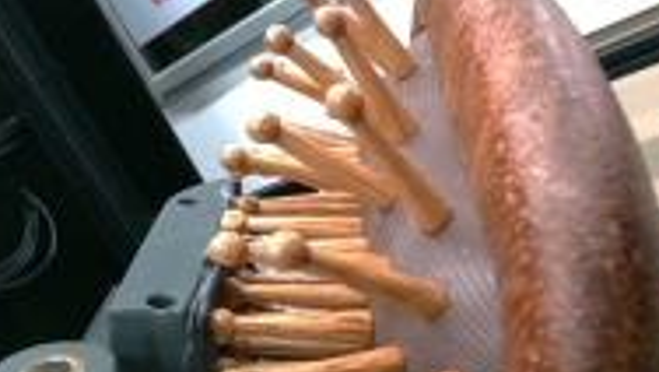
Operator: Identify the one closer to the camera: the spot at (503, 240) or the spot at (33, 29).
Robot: The spot at (503, 240).
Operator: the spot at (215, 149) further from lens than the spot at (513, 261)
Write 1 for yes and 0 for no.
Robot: 1
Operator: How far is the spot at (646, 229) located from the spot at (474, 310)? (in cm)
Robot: About 2.1 centimeters.
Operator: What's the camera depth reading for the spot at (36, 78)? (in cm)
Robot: About 140.1 centimeters.
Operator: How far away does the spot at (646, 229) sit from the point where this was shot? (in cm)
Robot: About 6.5 centimeters.
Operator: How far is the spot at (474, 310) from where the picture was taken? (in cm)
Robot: About 8.0 centimeters.
